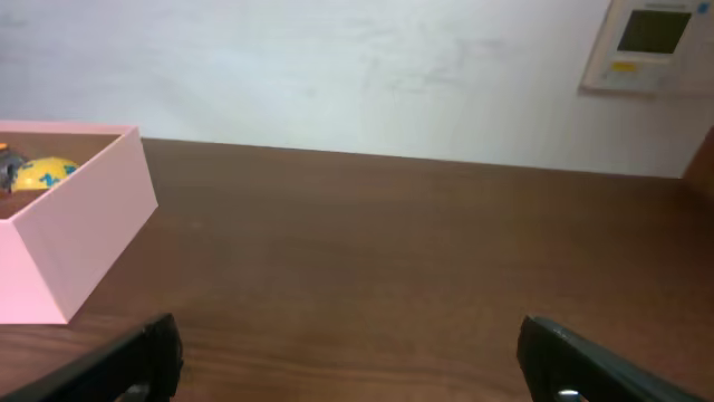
Query: Would you say the yellow ball at pixel (42, 172) is less than 1000 mm from the gripper's fingertips?
Result: Yes
